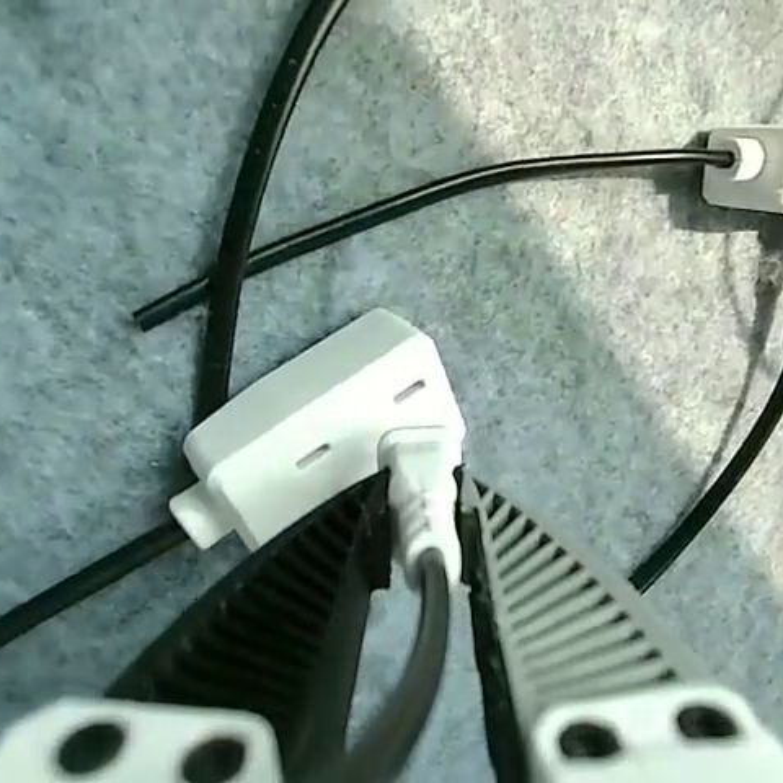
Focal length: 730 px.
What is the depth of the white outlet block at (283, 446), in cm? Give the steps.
True size ≈ 5.9 cm
Edges: (170, 510), (439, 359)
Apparent size = sqrt((439 - 170)^2 + (510 - 359)^2) = 308 px
Depth = focal length * true size / apparent size = 730 * 5.9 / 308 = 14.0 cm
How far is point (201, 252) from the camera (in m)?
0.138
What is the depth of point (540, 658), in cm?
8.5
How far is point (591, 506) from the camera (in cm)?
20.1
